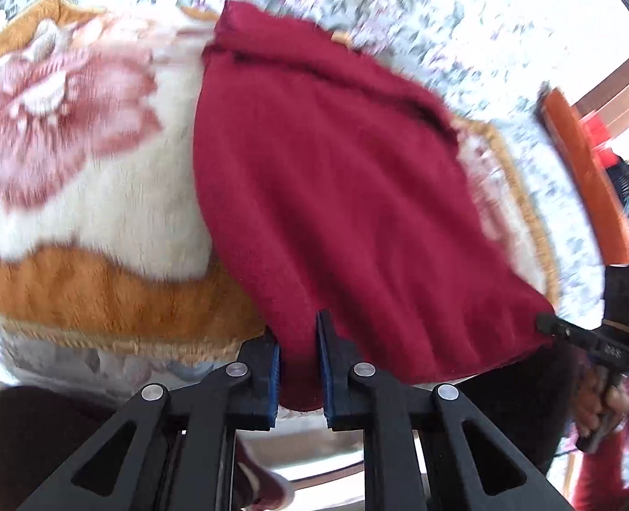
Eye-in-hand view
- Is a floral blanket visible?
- yes
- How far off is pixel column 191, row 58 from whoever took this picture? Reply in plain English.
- Approximately 8.4 inches.
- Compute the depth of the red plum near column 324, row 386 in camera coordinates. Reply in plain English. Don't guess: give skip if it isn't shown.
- skip
